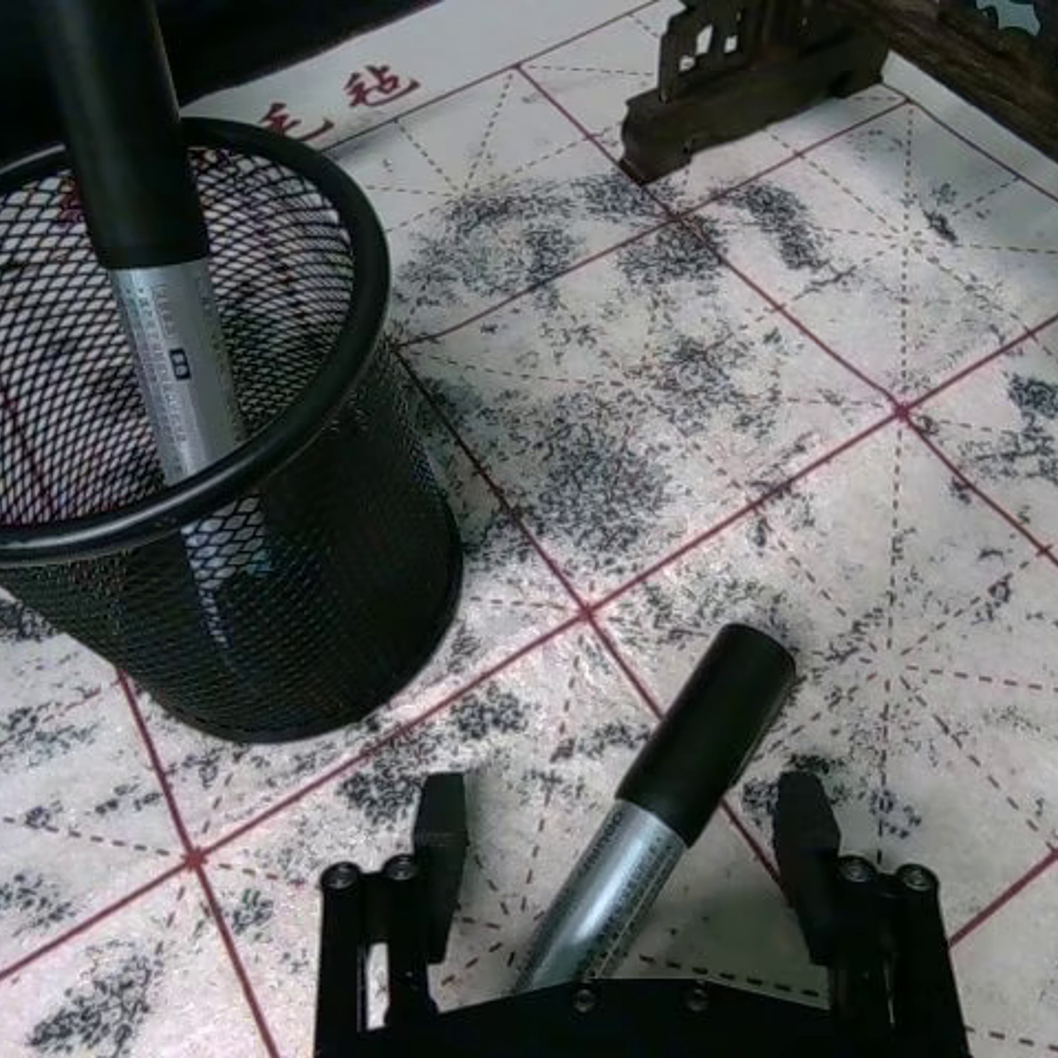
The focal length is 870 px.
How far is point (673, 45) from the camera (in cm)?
25.2
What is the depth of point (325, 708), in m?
0.187
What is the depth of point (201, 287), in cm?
14.4
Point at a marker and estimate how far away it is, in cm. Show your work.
Pixel: (697, 754)
Endpoints: (618, 798), (691, 844)
Size in pixels = sqrt((691 - 618)^2 + (844 - 798)^2) = 86 px
Physical size ≈ 1.7 cm
Depth = focal length * physical size / size in pixels = 870 * 1.7 / 86 = 17.2 cm
